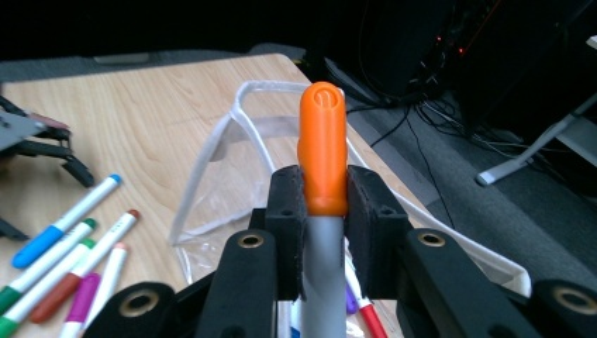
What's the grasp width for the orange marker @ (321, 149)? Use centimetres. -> I'd estimate 2 centimeters.
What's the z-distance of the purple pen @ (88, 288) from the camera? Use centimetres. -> 30 centimeters.
